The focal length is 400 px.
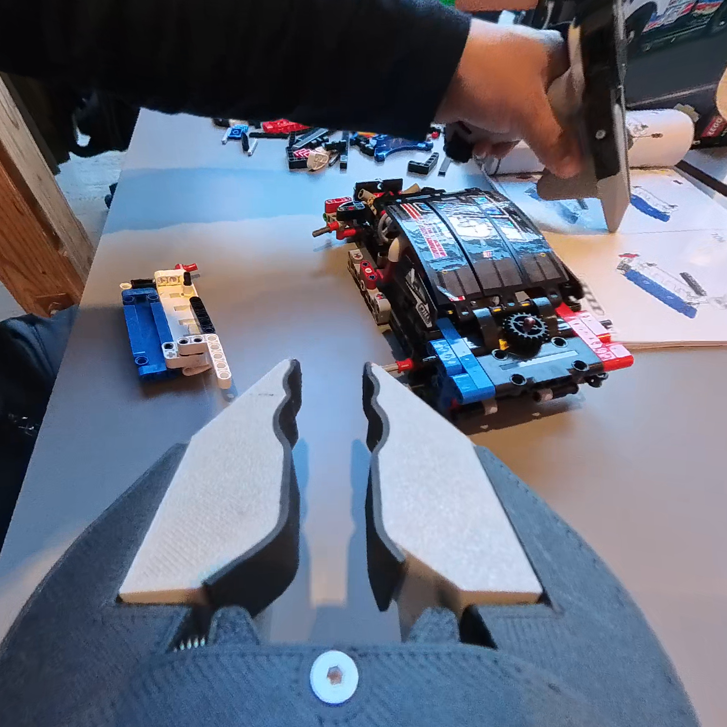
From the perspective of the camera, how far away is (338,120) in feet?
1.08

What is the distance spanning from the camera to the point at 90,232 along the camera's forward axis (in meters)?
1.61

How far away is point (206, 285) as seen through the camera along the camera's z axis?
0.30m

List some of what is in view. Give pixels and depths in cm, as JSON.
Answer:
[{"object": "booklet", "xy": [698, 260], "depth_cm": 34.2}, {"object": "white cylinder", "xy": [657, 137], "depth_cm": 43.4}, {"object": "grey table", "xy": [218, 219], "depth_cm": 36.8}]

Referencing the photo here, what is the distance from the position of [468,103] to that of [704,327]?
228 mm

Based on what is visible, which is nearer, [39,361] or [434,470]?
[434,470]

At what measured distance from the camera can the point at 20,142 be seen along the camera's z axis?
878mm

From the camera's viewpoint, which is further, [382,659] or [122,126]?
[122,126]

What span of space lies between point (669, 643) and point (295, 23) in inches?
15.34

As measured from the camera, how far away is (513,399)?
23.9 cm

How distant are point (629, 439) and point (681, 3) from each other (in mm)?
578

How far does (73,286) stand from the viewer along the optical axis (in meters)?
1.03

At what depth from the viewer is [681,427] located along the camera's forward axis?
0.758 feet

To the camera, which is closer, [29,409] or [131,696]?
[131,696]

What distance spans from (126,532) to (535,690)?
6.8cm

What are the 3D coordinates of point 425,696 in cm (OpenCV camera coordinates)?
(0.7, 4.1, 4.4)

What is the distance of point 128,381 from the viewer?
23.2 cm

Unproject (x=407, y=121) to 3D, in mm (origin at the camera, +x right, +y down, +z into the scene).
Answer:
(31, -180, 330)
